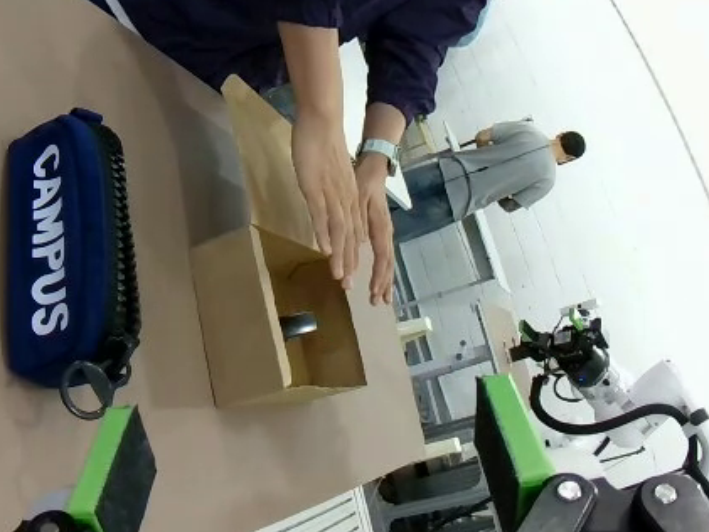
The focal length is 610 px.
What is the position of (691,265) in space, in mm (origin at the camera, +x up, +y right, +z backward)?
(-24, 2385, -3869)

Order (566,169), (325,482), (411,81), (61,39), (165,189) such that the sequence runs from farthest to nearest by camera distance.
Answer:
(566,169) > (411,81) > (325,482) > (165,189) > (61,39)

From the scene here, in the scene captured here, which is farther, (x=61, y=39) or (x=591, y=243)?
(x=591, y=243)

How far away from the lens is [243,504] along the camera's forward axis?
2.004ft

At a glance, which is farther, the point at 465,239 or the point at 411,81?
the point at 465,239

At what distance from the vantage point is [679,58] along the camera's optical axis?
417.4cm

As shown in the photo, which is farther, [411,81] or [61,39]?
[411,81]

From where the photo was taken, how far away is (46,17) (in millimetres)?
532

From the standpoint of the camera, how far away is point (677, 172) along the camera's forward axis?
4042 millimetres

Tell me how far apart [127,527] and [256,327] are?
508 millimetres

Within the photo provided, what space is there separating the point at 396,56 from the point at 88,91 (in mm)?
555

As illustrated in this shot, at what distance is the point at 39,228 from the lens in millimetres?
418

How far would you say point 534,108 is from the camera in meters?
4.620

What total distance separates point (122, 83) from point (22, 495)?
0.461 m

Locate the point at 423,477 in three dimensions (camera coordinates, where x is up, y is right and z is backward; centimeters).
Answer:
(-96.2, 32.4, -266.2)

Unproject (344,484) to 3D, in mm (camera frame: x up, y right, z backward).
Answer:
(-314, -11, -842)

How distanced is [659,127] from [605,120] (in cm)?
43.4

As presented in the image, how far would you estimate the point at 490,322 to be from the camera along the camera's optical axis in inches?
111.07

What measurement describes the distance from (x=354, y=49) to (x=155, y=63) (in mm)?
1309

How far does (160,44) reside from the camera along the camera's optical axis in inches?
31.75

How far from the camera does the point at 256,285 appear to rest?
24.67 inches

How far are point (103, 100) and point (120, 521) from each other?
577mm

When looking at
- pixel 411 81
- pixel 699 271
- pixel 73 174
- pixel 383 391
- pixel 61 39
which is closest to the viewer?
pixel 73 174
